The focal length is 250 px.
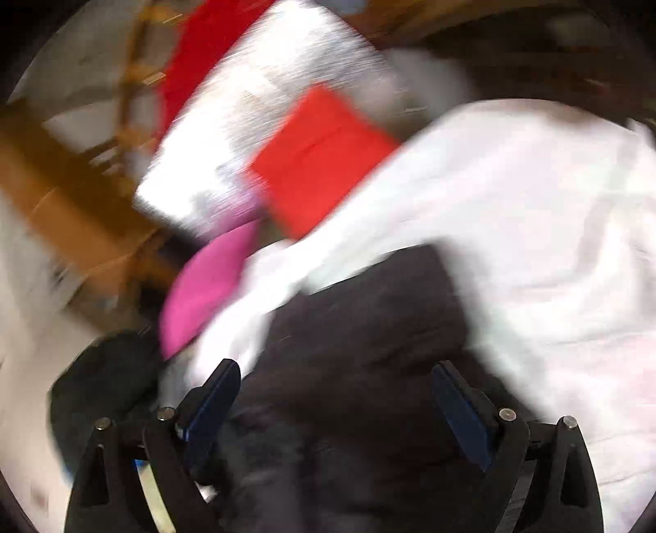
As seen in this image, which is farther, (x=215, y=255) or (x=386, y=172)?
(x=215, y=255)

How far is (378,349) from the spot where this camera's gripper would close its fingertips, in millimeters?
123

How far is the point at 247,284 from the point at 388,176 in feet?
1.348

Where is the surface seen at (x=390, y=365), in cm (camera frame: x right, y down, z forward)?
(5.4, 7.2, 22.2)

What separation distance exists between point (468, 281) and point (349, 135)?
562mm

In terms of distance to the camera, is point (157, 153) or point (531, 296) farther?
point (157, 153)

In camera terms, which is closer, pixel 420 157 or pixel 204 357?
pixel 420 157

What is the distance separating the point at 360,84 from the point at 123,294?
1230mm

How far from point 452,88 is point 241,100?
733 mm

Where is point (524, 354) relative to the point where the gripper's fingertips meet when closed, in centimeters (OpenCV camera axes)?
(14.5, 1.4, 1.8)

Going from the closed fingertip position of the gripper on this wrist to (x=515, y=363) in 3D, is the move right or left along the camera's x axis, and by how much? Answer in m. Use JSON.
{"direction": "right", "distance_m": 0.139}

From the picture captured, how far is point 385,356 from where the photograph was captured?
0.231 m

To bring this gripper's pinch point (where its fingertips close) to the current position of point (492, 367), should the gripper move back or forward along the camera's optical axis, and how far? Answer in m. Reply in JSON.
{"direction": "forward", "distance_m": 0.035}

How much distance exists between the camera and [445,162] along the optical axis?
351 mm

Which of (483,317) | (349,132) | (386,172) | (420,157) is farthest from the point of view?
(349,132)

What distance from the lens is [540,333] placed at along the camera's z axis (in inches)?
5.54

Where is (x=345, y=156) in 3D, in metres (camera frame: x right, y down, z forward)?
(0.036, -0.349, 0.602)

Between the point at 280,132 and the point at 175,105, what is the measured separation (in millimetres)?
426

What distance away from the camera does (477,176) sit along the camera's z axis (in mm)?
268

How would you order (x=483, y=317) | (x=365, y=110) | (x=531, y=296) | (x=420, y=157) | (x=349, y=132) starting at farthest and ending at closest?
(x=365, y=110)
(x=349, y=132)
(x=420, y=157)
(x=483, y=317)
(x=531, y=296)

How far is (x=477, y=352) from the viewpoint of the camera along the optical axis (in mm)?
181

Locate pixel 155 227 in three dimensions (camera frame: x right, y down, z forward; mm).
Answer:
(-776, -267, 888)

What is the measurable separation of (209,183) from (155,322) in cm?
58.0

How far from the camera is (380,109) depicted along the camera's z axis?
26.77 inches

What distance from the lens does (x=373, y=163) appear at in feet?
1.892

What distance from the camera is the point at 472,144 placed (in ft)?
1.022

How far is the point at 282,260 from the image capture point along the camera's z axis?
60.8 centimetres
